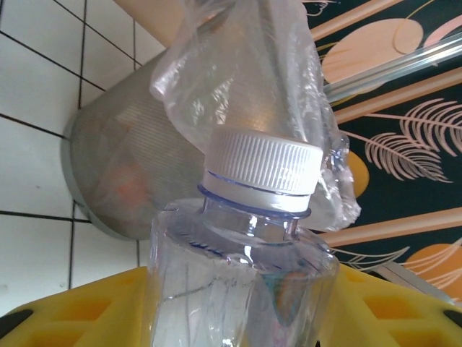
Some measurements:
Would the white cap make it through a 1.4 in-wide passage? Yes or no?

yes

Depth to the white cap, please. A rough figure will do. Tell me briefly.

I'd say 3 in.

